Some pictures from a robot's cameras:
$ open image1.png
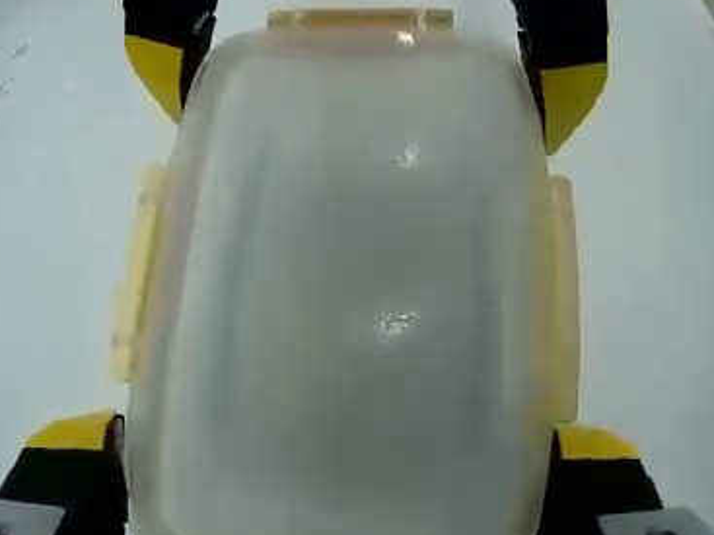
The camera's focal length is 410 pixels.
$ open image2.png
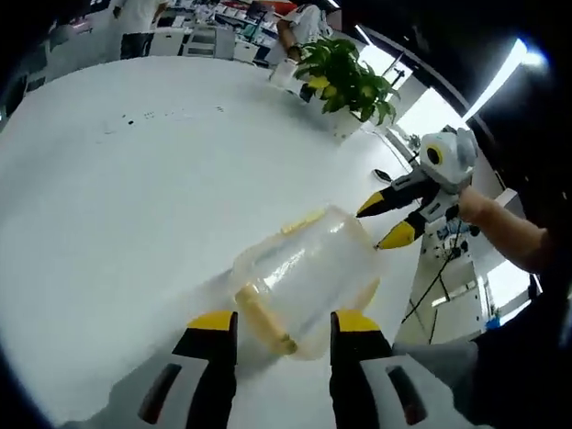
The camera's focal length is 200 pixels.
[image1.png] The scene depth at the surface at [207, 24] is 3.9in.
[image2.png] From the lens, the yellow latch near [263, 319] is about 5.0in away.
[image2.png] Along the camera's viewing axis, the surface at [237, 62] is 30.0in out.
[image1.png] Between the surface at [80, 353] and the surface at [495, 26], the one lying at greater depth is the surface at [495, 26].
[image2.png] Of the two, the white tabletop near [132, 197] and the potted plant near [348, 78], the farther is the potted plant.
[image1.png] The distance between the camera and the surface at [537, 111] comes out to 4.1in.
